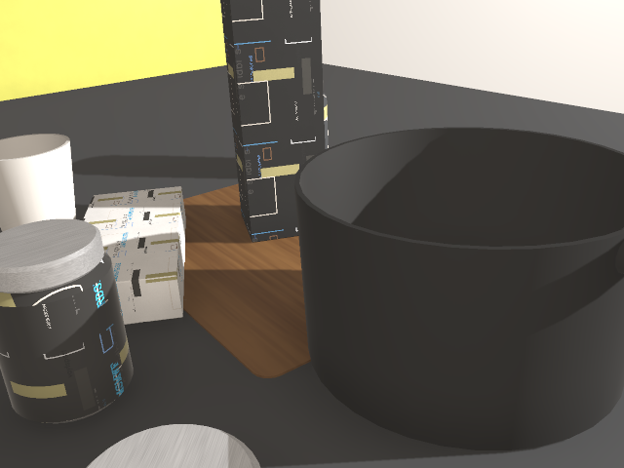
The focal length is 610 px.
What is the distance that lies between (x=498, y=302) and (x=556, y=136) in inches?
7.23

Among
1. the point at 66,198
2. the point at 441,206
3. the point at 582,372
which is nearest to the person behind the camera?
the point at 582,372

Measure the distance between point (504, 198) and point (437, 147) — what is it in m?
0.06

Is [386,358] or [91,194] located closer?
[386,358]

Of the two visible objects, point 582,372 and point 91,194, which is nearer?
point 582,372

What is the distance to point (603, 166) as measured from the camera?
0.39 metres

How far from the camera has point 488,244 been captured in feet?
1.53

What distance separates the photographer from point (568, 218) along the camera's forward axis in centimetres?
41.9

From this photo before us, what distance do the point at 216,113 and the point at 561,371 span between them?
0.83 meters

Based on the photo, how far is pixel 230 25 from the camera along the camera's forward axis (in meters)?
0.48

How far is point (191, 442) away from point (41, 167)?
0.31 m

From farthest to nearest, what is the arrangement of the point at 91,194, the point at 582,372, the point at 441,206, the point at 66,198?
the point at 91,194 → the point at 66,198 → the point at 441,206 → the point at 582,372

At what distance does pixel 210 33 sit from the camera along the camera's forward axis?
1.45 meters

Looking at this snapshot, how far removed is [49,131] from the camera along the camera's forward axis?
0.97m

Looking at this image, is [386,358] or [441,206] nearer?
[386,358]

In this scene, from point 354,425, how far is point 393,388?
0.123 ft

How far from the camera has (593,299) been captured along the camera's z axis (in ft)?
0.92

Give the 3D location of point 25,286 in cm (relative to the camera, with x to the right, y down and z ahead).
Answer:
(-14.5, 2.6, 30.3)

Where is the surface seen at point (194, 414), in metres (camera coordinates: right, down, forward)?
(-0.067, 0.103, 0.347)

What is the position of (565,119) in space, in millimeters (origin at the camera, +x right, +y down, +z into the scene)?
(361, -164, 887)

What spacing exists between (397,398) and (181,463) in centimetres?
11.4

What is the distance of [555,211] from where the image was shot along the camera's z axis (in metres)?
0.43

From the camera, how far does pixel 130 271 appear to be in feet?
1.42
